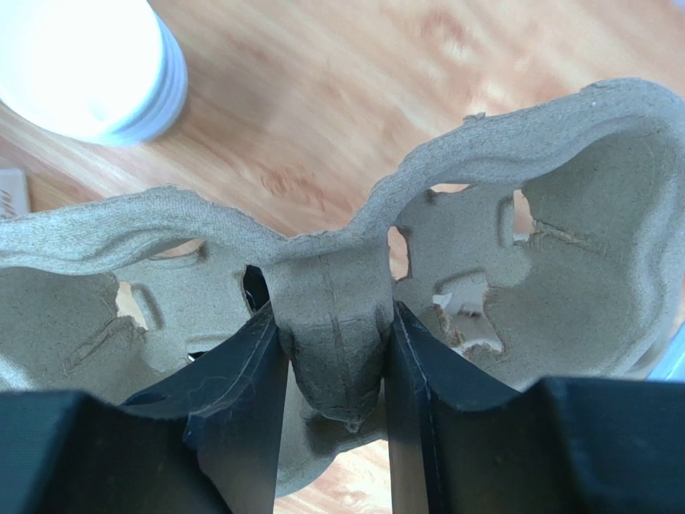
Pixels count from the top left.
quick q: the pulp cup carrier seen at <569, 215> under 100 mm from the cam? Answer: No.
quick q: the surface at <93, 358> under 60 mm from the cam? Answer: No.
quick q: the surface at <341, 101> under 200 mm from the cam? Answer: No.
